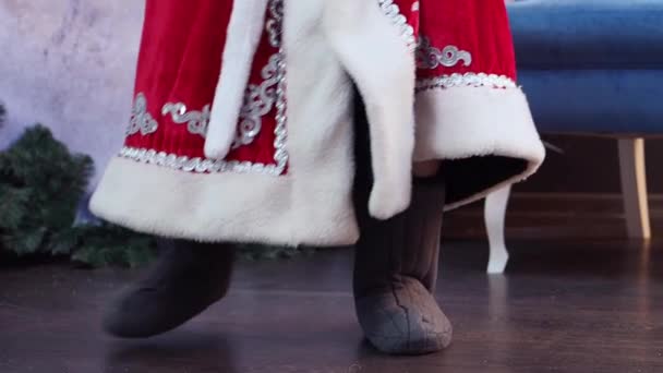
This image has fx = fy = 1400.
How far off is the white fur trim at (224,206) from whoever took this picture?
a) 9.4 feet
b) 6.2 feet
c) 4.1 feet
b

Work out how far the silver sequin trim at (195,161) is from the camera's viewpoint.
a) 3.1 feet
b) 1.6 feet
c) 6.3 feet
c

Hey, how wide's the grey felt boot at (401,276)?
0.4 feet.

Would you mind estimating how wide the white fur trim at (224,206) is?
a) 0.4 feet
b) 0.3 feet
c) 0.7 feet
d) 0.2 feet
b

